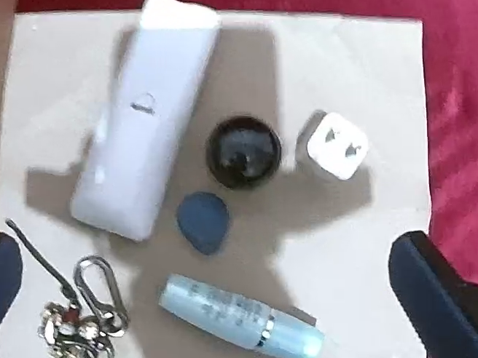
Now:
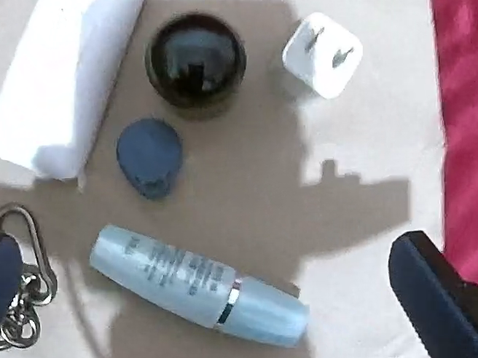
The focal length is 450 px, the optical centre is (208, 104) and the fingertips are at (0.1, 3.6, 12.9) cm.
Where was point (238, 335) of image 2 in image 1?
[272, 355]
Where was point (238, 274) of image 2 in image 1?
[272, 310]
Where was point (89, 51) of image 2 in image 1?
[156, 139]
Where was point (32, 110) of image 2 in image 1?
[111, 185]
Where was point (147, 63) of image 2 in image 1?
[205, 154]
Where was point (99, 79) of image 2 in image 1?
[164, 161]
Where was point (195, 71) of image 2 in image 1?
[241, 160]
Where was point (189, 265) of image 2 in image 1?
[236, 304]
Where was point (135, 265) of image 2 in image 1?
[197, 305]
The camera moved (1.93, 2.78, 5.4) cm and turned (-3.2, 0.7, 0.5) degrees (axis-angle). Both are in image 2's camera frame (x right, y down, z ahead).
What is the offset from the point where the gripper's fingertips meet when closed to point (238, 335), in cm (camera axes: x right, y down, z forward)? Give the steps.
Same point in image 1: (272, 355)
Lens distortion: too large to triangulate
Estimated depth ~ 15.8 cm
Right of the camera ~ 1.2 cm
Down from the camera ~ 9.0 cm
From the fingertips = (right, down, depth) - fingertips = (1.2, 9.0, 15.8) - (0.1, 3.6, 12.9) = (1.1, 5.4, 2.9) cm
Between the fingers? no
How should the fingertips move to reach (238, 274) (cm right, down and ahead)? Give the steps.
Same point in image 1: (272, 310)
Lens distortion: too large to triangulate
Estimated depth ~ 16.3 cm
Right of the camera ~ 1.1 cm
Down from the camera ~ 6.5 cm
From the fingertips = (right, down, depth) - fingertips = (1.1, 6.5, 16.3) - (0.1, 3.6, 12.9) = (1.0, 2.9, 3.4) cm
Between the fingers? no
